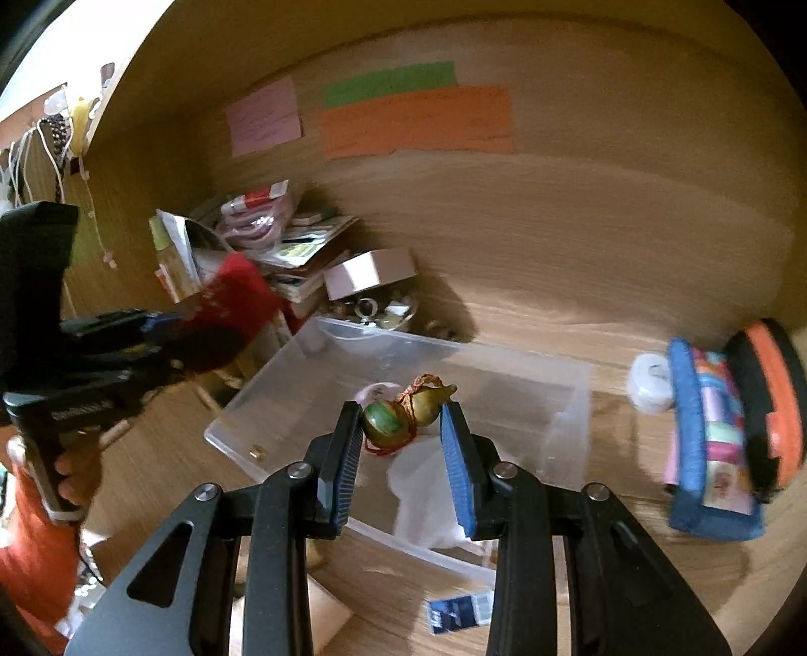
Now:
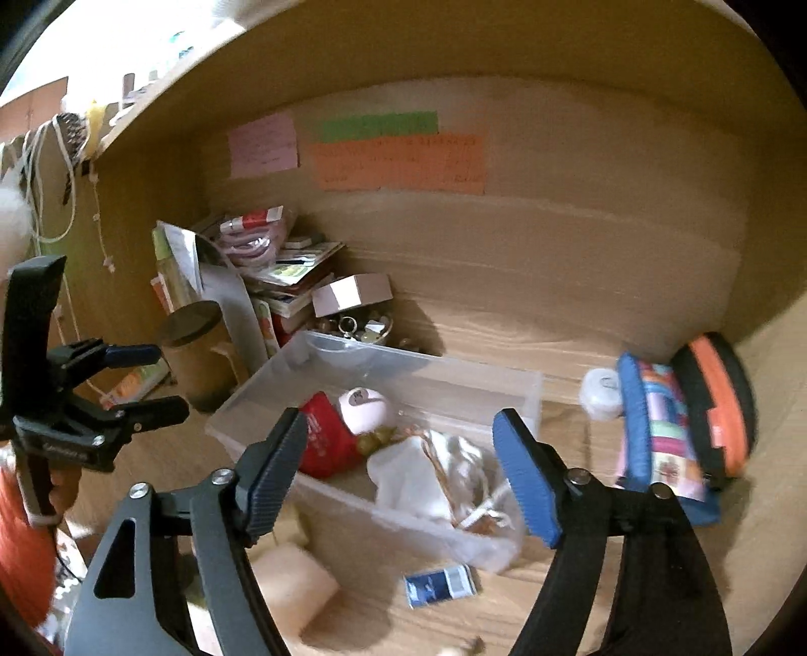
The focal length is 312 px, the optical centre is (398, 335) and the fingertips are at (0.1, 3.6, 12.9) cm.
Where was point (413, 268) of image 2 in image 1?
[438, 240]
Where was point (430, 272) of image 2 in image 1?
[457, 244]
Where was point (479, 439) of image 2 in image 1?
[520, 438]
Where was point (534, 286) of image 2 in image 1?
[576, 259]
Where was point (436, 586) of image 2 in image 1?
[462, 612]
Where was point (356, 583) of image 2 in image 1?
[375, 607]
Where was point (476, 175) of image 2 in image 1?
[503, 130]
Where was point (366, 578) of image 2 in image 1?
[386, 602]
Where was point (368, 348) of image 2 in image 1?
[388, 335]
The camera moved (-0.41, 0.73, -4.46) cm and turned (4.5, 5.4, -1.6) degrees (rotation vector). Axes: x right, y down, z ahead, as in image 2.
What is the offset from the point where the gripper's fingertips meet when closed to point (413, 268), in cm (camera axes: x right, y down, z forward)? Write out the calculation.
Match in image 1: (438, 240)
Lens distortion: small
With the camera's turn undone = (438, 240) rotated by (-4.5, -5.4, 1.6) degrees = (410, 268)
Disparity in x = 410 − 413 = -3 px, too small to triangulate
Depth ≈ 36.9 cm
Right of the camera ≈ 1.8 cm
Down from the camera ≈ -8.1 cm
From the fingertips = (right, down, depth) − fingertips = (1.8, -8.1, 36.9) − (0.1, 3.6, 12.9) = (1.7, -11.7, 24.0) cm
Would closing now pinch that exact spot? no
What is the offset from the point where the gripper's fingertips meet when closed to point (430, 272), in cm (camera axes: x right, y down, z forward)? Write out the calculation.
Match in image 1: (457, 244)
Lens distortion: small
With the camera's turn undone = (457, 244) rotated by (-4.5, -5.4, 1.6) degrees = (428, 272)
Disparity in x = 428 − 430 = -2 px, too small to triangulate
Depth ≈ 36.2 cm
Right of the camera = (x − centre x) × depth / focal length = (430 − 398) × 36.2 / 312 = 3.7 cm
Down from the camera = (y − centre y) × depth / focal length = (272 − 335) × 36.2 / 312 = -7.3 cm
From the fingertips = (right, down, depth) − fingertips = (3.7, -7.3, 36.2) − (0.1, 3.6, 12.9) = (3.6, -10.9, 23.3) cm
Would closing now pinch that exact spot? no
